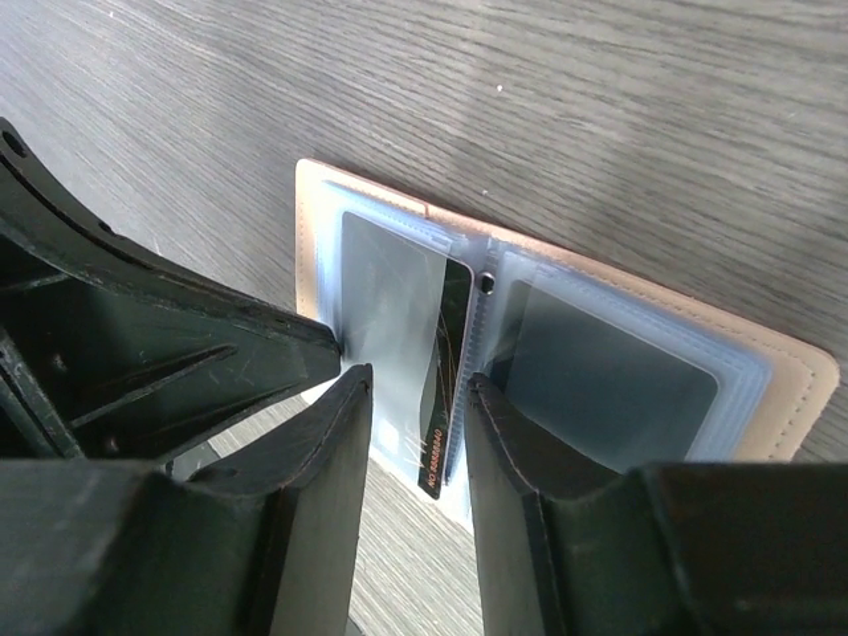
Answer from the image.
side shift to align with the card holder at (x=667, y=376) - 6 cm right
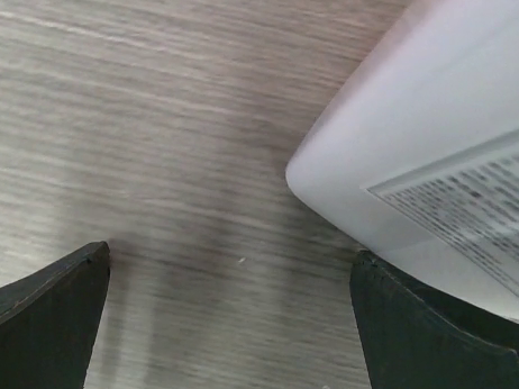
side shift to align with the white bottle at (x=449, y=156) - 4 cm right
